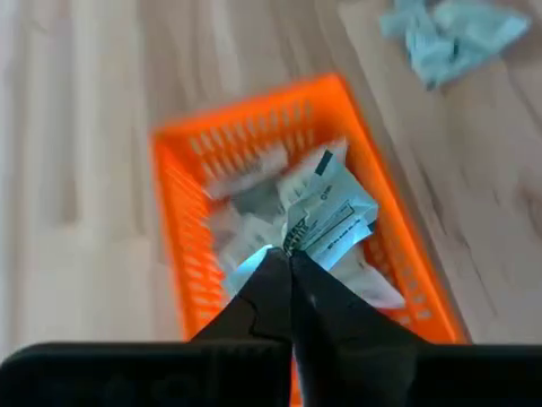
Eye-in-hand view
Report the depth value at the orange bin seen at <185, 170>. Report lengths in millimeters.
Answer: 228 mm
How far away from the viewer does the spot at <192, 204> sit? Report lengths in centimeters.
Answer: 21.5 cm
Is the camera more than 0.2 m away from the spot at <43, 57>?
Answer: yes
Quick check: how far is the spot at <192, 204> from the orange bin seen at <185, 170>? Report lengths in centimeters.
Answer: 2.6 cm
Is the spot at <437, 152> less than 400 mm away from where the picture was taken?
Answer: yes
